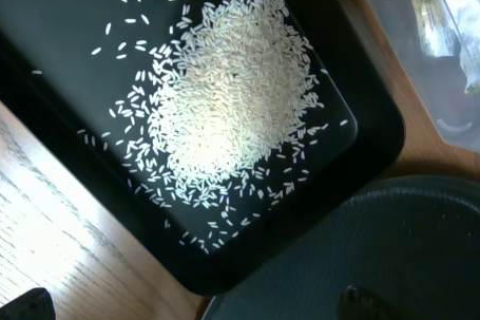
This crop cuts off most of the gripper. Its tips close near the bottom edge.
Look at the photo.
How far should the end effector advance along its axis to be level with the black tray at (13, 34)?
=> ~0.16 m
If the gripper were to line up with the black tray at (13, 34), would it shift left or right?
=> Left
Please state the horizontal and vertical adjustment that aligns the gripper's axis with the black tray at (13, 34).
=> Left: 0.12 m, up: 0.06 m
